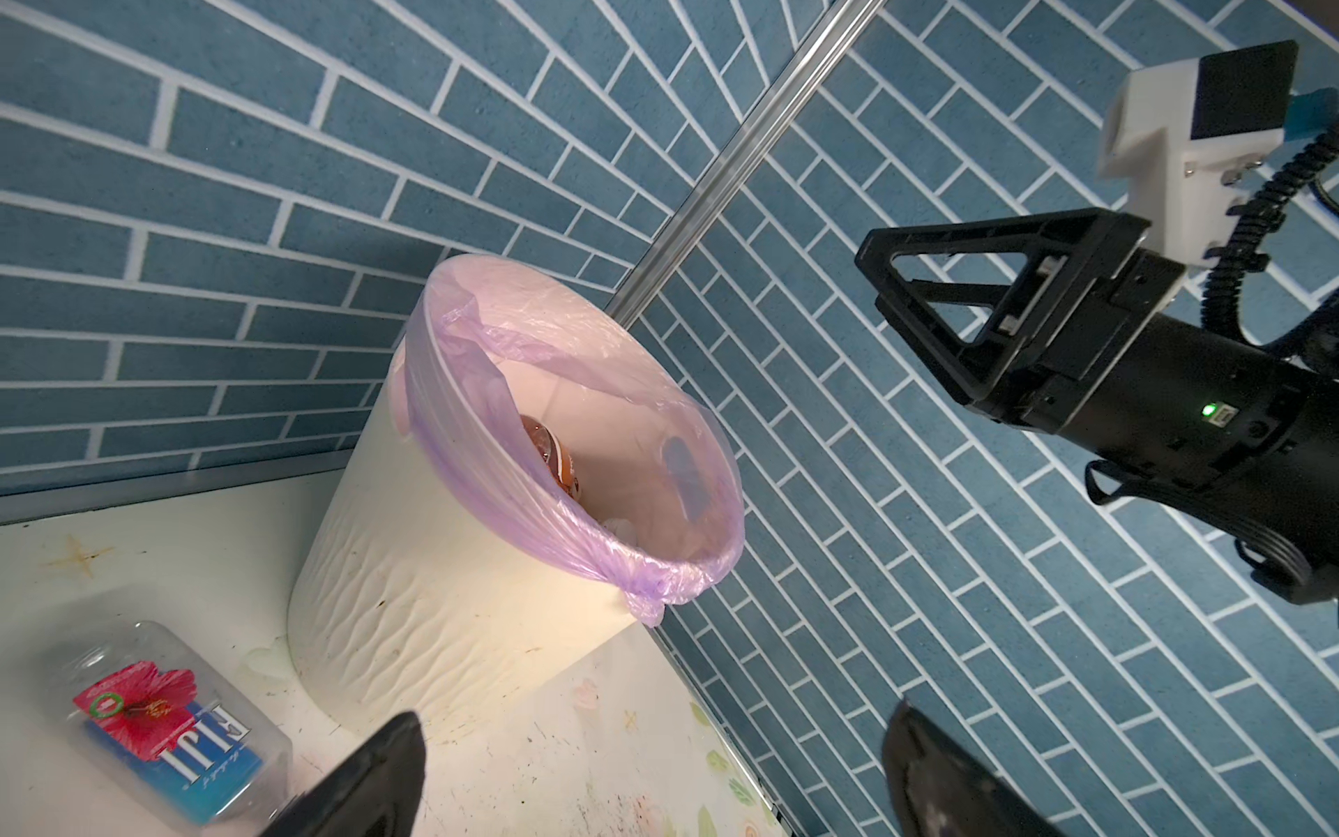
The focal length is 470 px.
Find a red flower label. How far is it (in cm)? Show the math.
Location: (137, 702)
Endpoints: (118, 672), (179, 734)
Size in pixels = sqrt((179 - 118)^2 + (734 - 672)^2) = 87 px
Actual size ≈ 5.0 cm
Depth = focal length * actual size / size in pixels = 470 * 5.0 / 87 = 27.0 cm
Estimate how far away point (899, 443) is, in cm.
55.9
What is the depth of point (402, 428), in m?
0.252
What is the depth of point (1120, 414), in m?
0.171
